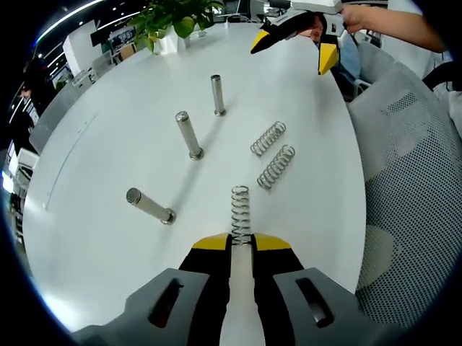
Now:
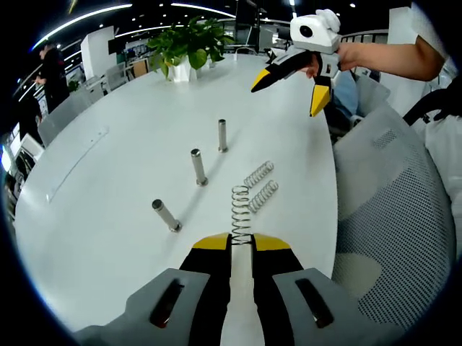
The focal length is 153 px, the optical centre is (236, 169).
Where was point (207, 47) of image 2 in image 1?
[194, 16]
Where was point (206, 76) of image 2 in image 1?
[196, 44]
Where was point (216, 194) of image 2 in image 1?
[215, 169]
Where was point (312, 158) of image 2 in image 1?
[326, 119]
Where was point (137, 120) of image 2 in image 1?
[123, 100]
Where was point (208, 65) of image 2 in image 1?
[198, 34]
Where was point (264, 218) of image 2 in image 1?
[280, 193]
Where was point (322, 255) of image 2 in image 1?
[348, 237]
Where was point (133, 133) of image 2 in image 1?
[119, 114]
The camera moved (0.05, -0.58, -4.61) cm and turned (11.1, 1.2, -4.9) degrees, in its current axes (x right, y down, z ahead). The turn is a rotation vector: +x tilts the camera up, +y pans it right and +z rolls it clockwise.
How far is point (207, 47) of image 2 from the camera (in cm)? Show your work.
Same point in image 1: (194, 16)
Lens distortion: too large to triangulate
Estimated depth ≈ 48.5 cm
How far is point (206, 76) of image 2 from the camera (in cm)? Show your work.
Same point in image 1: (196, 44)
Lens distortion: too large to triangulate
Estimated depth ≈ 62.5 cm
